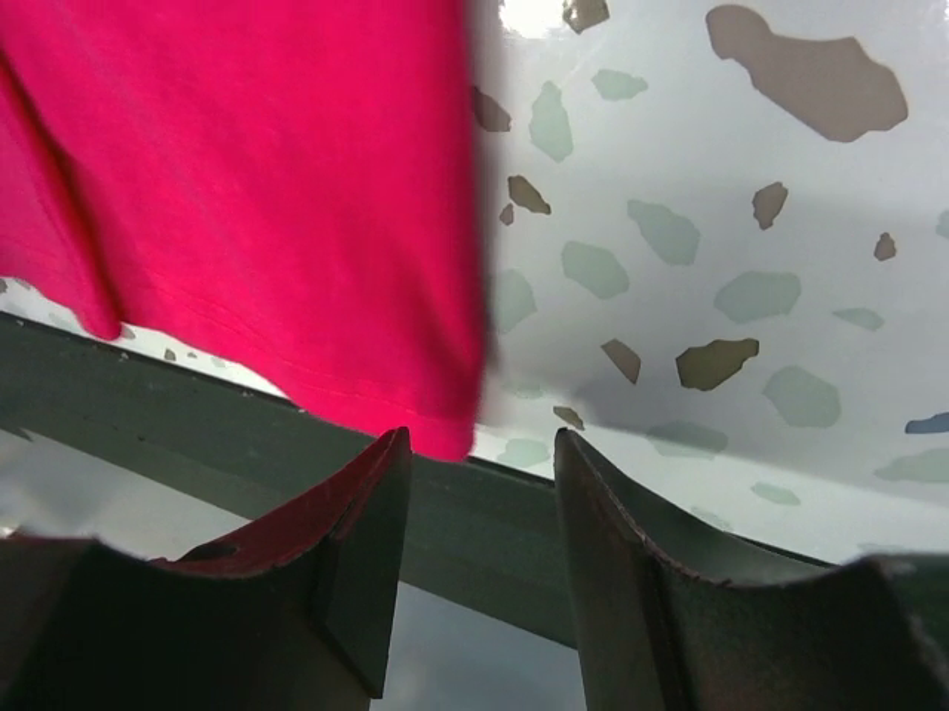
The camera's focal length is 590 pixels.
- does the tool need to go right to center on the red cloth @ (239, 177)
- nope
